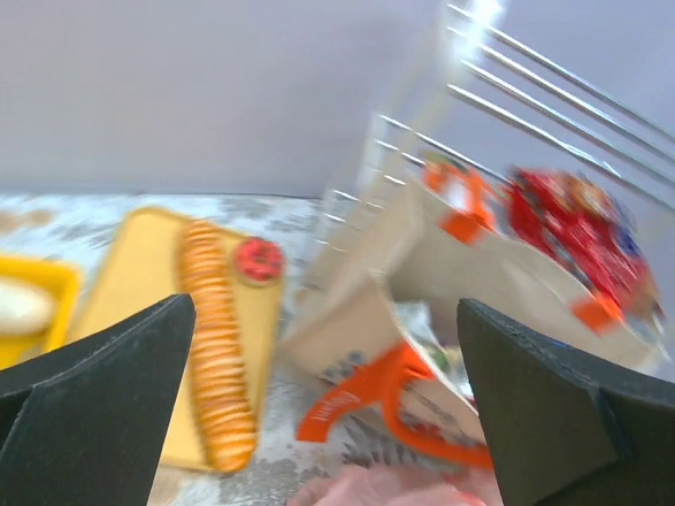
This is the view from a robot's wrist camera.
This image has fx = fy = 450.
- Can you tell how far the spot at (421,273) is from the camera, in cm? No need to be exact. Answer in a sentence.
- In this image, the depth of the spot at (421,273) is roughly 54 cm.
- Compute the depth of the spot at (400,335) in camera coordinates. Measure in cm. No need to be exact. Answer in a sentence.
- Looking through the camera, the spot at (400,335) is about 37 cm away.
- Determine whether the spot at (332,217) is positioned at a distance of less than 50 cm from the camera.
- nope
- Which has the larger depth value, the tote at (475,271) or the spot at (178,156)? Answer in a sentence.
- Comparing how far the tote at (475,271) and the spot at (178,156) are from the camera, the farther is the spot at (178,156).
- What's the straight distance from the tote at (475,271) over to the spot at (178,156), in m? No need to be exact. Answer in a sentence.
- The vector from the tote at (475,271) to the spot at (178,156) has a length of 0.41 m.
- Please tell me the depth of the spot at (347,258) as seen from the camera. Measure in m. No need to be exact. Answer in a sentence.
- The range from the camera to the spot at (347,258) is 0.53 m.
